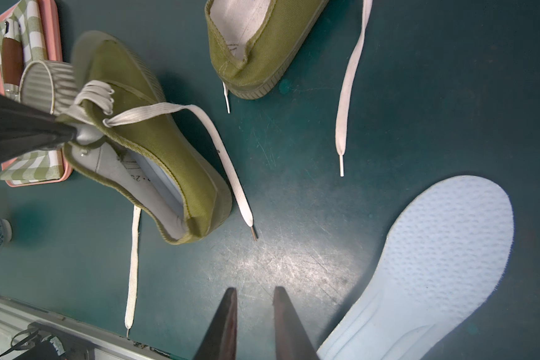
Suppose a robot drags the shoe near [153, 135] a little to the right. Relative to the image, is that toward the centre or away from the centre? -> Toward the centre.
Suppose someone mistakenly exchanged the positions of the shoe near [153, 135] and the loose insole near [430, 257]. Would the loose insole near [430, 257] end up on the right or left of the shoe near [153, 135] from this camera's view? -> Left.
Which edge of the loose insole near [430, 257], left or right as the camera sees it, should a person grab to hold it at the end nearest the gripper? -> Left.
